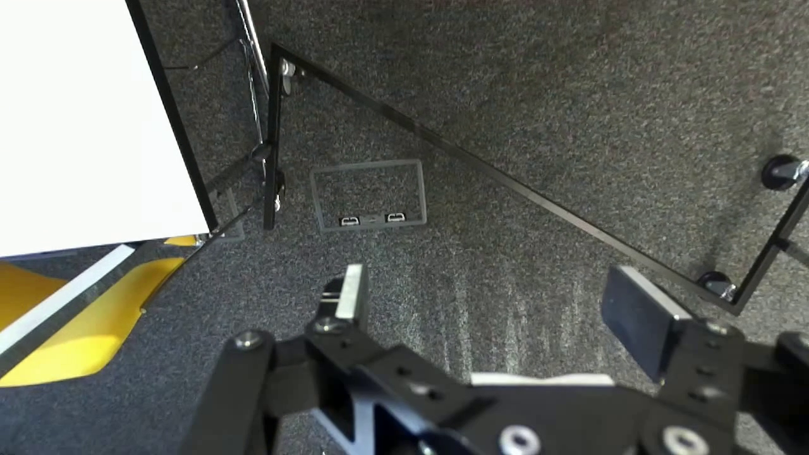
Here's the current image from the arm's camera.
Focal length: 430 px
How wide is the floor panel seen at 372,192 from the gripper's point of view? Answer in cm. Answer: around 21.9 centimetres
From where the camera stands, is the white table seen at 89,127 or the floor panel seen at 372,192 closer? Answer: the white table
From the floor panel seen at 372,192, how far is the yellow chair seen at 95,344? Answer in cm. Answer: around 81.9 centimetres
